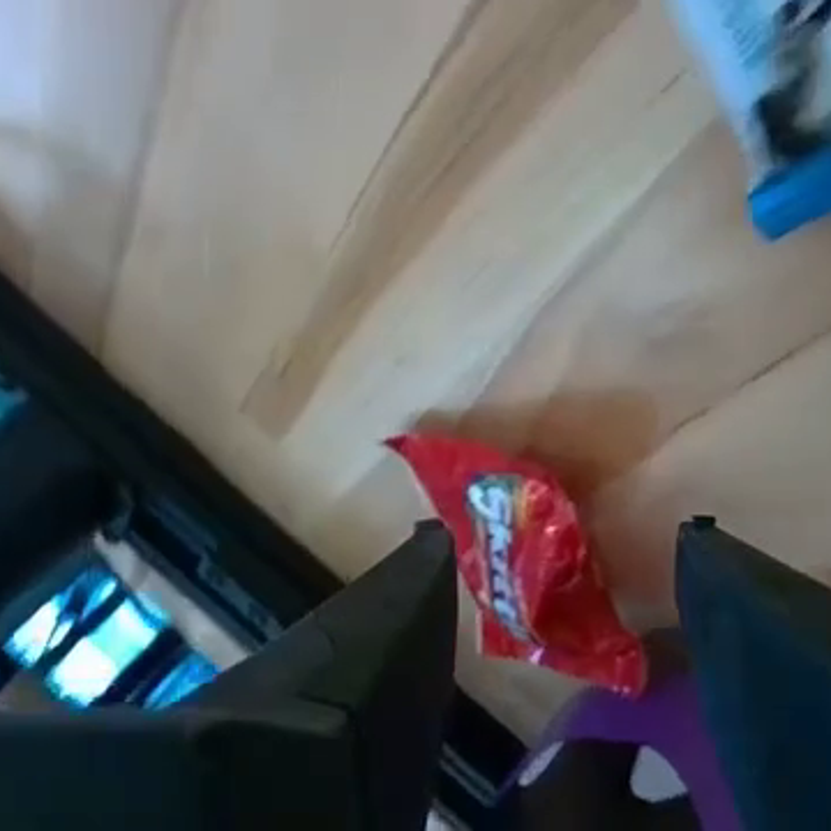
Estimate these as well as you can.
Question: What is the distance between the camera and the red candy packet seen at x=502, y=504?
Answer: approximately 7 inches

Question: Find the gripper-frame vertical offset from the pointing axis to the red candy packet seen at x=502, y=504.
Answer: down: 1 inch

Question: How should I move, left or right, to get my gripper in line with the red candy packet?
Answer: left

